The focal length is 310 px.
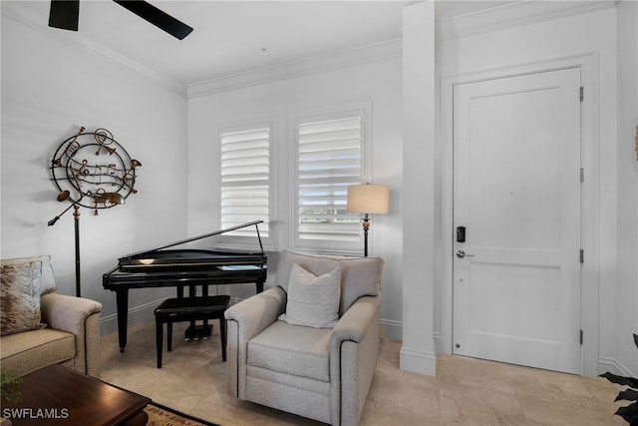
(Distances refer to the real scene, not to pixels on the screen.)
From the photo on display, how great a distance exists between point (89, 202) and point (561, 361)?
4313 millimetres

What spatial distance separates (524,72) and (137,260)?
3.69 meters

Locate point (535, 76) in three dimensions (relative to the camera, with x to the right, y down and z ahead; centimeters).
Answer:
(171, -108, 246)

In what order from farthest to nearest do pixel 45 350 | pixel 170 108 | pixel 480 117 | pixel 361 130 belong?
pixel 170 108, pixel 361 130, pixel 480 117, pixel 45 350

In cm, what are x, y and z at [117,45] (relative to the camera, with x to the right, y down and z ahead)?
(-197, -164, 305)

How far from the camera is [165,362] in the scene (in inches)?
102

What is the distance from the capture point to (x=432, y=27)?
7.68 feet

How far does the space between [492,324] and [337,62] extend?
2.86 m

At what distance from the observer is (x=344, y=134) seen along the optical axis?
3.21 meters

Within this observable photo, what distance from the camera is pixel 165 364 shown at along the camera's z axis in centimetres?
254

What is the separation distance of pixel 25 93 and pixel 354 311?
10.3 feet

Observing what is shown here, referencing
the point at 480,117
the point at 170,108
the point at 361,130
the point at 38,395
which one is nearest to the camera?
the point at 38,395

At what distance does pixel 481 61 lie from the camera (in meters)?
2.59

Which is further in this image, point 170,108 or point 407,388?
point 170,108

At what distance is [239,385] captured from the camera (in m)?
1.94

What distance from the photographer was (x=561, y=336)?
7.88 feet

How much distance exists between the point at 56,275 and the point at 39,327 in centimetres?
75

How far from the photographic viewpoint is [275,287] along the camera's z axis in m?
2.52

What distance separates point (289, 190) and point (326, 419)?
227 cm

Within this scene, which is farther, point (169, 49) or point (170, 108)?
point (170, 108)

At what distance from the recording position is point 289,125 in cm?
348

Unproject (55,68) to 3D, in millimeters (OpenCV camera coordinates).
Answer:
(-2324, -1274, 2748)

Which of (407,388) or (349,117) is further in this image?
(349,117)
